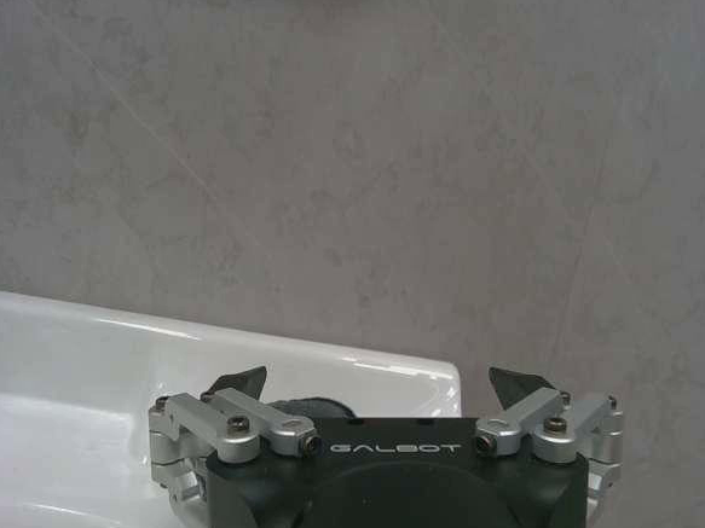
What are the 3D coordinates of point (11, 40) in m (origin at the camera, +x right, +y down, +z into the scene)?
(-0.230, -0.151, 0.319)

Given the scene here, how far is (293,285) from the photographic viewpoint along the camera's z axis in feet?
1.17

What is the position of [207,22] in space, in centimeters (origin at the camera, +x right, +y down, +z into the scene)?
(-9.9, -16.4, 32.1)

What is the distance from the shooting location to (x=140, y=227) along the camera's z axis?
1.133 ft

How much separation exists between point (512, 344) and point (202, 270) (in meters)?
0.25

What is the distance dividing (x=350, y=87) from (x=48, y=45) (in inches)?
8.11

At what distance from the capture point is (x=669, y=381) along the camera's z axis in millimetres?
383

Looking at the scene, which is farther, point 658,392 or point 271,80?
point 658,392

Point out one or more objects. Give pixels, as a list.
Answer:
- towel [304, 406]

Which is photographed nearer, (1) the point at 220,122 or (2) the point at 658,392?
(1) the point at 220,122

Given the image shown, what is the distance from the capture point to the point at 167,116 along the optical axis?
0.33 meters

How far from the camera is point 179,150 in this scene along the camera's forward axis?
1.102ft

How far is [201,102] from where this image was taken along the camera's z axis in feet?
1.08

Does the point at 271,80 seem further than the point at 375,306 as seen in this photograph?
No

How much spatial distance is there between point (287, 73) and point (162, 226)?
5.58 inches

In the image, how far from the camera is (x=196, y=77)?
32.7 centimetres

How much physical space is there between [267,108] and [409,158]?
0.11 meters

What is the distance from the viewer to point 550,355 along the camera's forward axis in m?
0.38
